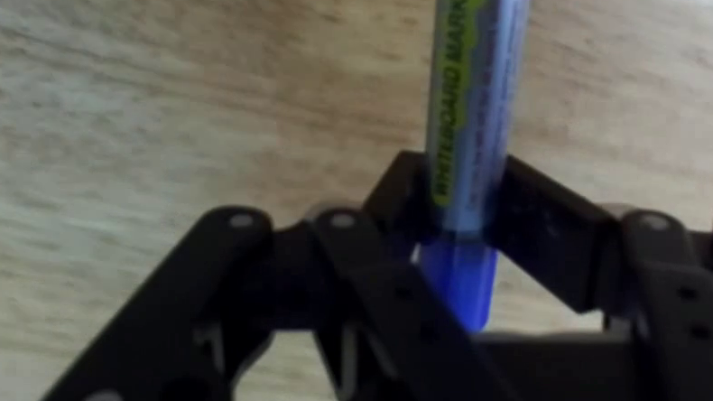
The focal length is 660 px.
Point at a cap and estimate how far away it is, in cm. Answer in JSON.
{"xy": [461, 285], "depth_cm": 9.8}
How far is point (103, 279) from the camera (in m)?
0.204
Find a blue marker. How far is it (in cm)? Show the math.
Position in the image: (483, 37)
Opposite edges: (432, 53), (519, 63)
Size in pixels = √((519 - 432)² + (63 - 53)²) = 88 px
Physical size ≈ 1.7 cm
Distance = focal length × physical size / size in pixels = 660 × 1.7 / 88 = 12.8 cm
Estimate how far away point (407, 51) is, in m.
0.186
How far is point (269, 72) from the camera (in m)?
0.185
